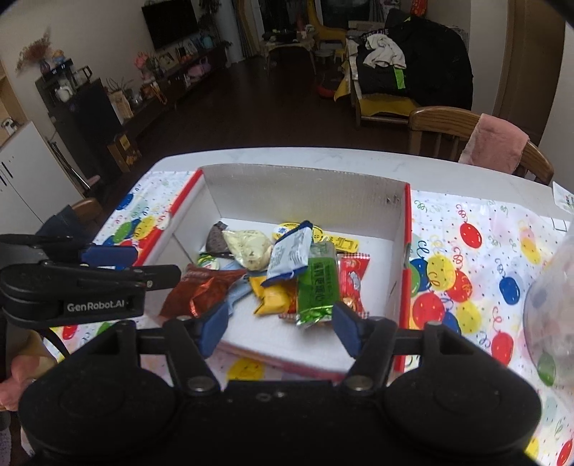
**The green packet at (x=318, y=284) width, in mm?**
About 43 millimetres.

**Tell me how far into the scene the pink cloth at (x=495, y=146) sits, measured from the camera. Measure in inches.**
19.8 inches from the camera.

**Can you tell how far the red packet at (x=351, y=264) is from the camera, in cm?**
31.4 centimetres or so.

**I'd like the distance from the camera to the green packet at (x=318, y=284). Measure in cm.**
The depth is 27.8 centimetres.

